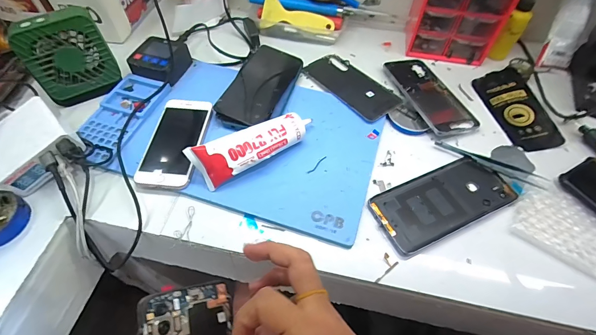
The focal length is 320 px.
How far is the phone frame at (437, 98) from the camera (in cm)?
48.1
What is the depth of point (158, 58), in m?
0.467
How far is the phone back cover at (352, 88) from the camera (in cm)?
48.9
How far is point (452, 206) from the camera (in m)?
0.373
